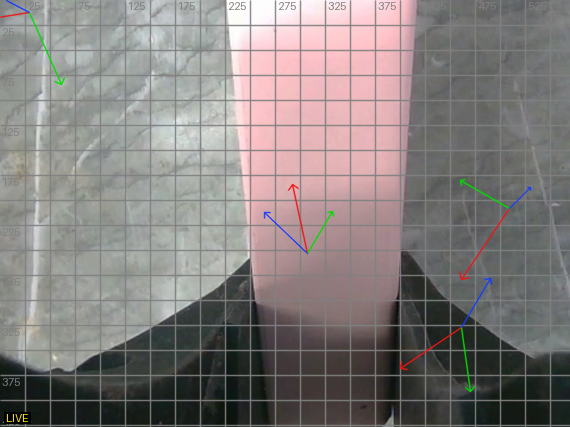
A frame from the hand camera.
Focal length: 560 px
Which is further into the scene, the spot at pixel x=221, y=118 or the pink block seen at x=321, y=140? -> The spot at pixel x=221, y=118
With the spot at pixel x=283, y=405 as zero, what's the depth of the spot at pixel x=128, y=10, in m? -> 0.055 m
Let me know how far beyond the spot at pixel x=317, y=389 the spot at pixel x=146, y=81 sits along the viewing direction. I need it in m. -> 0.060 m
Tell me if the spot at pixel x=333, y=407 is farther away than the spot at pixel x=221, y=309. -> Yes
